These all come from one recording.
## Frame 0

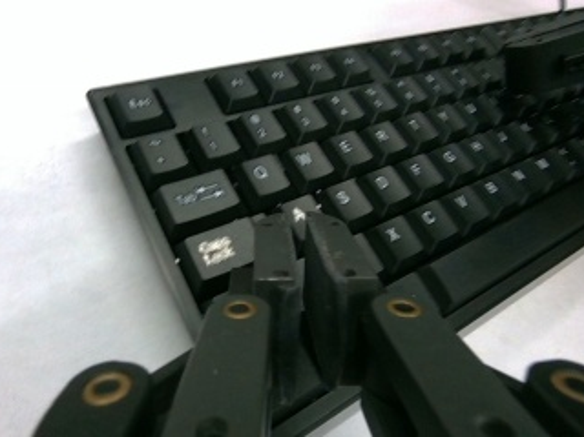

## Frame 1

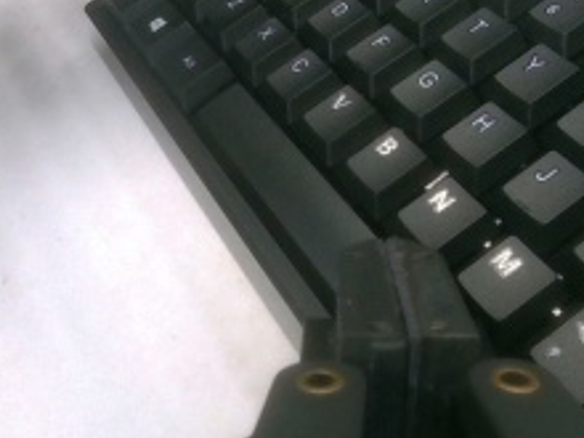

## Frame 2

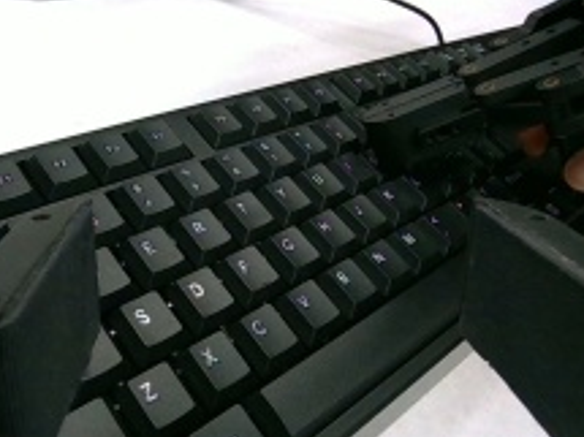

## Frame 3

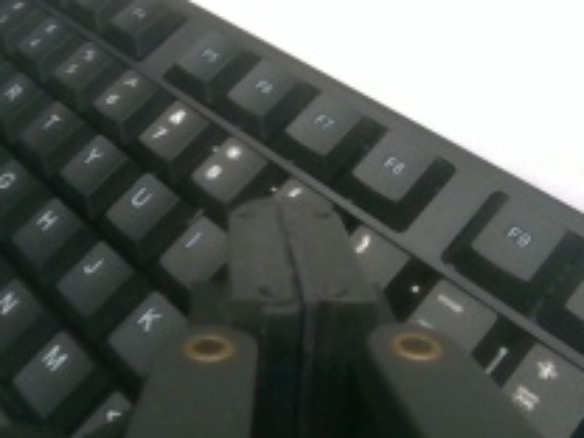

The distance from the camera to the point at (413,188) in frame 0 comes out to 15.5 cm.
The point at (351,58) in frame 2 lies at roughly 34.2 cm from the camera.
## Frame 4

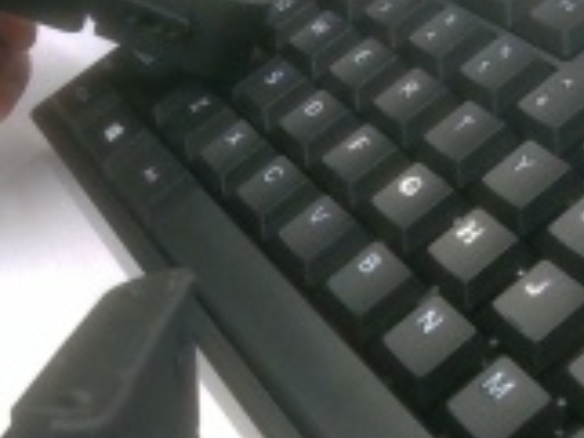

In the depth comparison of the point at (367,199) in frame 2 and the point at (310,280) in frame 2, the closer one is the point at (310,280) in frame 2.
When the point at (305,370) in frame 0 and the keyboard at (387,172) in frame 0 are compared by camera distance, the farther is the keyboard at (387,172) in frame 0.
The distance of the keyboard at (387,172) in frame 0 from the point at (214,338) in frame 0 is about 10.8 cm.
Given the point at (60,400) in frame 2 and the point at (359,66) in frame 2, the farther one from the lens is the point at (359,66) in frame 2.
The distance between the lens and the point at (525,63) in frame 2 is 23.8 cm.
